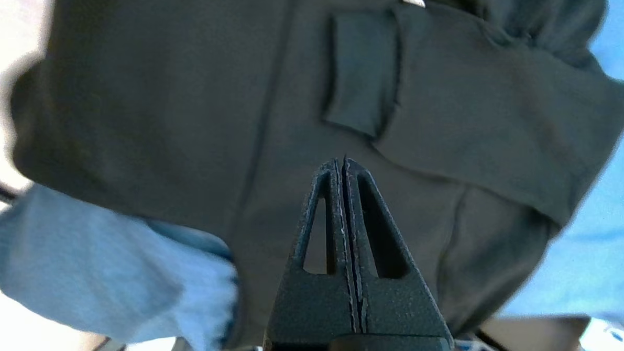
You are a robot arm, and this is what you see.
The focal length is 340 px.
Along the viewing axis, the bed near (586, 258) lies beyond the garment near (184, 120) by 46 centimetres.
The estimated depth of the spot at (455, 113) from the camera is 35 centimetres.
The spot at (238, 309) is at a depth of 29 centimetres.
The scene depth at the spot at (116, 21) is 21 centimetres.
